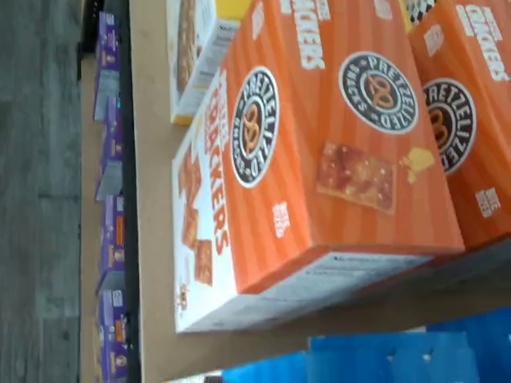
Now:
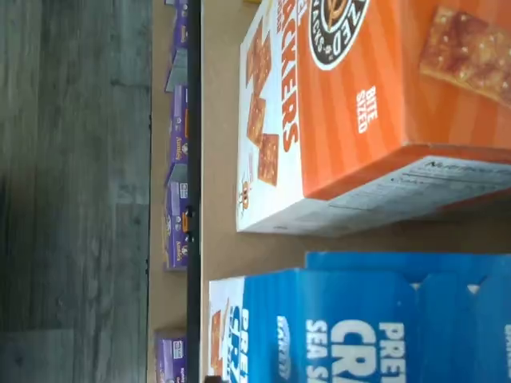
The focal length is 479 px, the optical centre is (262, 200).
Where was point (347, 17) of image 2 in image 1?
[260, 148]
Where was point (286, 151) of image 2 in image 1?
[219, 254]
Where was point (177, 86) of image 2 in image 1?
[108, 195]
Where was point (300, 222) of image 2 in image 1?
[236, 317]
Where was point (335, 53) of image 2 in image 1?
[254, 174]
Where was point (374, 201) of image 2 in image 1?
[298, 292]
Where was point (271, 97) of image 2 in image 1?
[203, 208]
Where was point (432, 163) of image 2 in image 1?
[335, 258]
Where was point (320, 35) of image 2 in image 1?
[241, 160]
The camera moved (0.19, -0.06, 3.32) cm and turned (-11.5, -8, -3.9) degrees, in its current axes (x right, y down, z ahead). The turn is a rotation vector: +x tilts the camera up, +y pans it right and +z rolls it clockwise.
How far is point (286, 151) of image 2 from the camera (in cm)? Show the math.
In image 1: (219, 254)
Lens distortion: small
Corrected for the turn = (219, 254) rotated by (11.5, 8, 3.9) degrees = (286, 157)
Shift in y = 157 - 151 = 6 px, too small to triangulate
Depth by eye: about 22.4 cm
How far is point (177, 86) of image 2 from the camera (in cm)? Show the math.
In image 1: (108, 195)
Lens distortion: small
Corrected for the turn = (108, 195) rotated by (11.5, 8, 3.9) degrees = (180, 91)
Shift in y = 91 - 86 = 5 px, too small to triangulate
Depth by eye: about 78.3 cm
